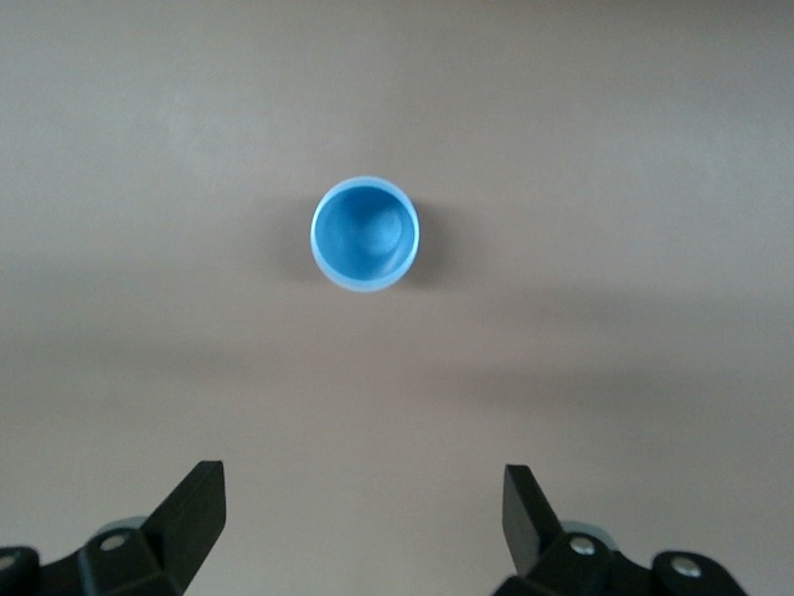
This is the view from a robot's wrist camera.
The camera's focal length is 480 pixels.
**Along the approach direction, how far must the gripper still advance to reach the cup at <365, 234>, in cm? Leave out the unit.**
30.0

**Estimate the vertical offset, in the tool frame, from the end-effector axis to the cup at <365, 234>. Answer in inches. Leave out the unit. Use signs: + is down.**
-3.4

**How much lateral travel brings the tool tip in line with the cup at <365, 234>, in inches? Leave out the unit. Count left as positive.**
+0.7

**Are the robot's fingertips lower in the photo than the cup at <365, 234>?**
yes

